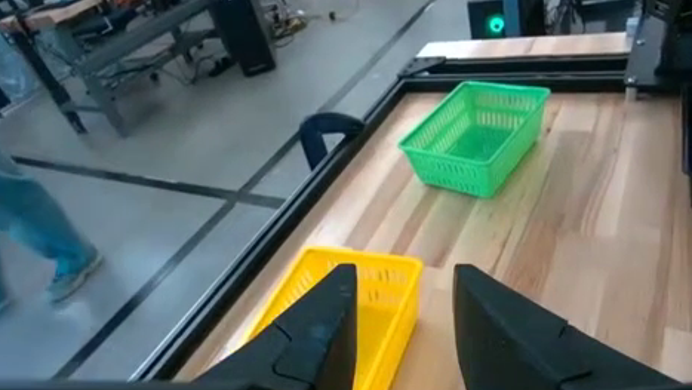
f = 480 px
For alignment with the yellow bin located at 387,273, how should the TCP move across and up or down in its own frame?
Right by 0.006 meters / down by 0.132 meters.

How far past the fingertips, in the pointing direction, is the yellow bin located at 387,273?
Around 0.257 meters.

